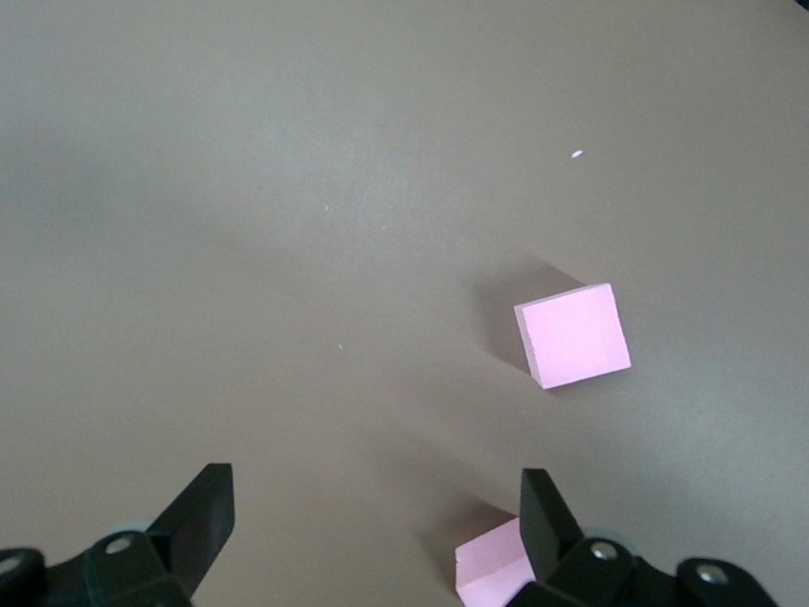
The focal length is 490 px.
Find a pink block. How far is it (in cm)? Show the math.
Pixel: (574, 342)
Edges: (562, 294), (584, 378)
Size in pixels = sqrt((584 - 562)**2 + (378 - 294)**2) = 87 px
Physical size ~ 6.0 cm
Distance = focal length * physical size / size in pixels = 490 * 6.0 / 87 = 33.8 cm
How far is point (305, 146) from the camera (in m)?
0.408
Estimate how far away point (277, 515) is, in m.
0.421
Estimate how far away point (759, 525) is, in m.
0.387
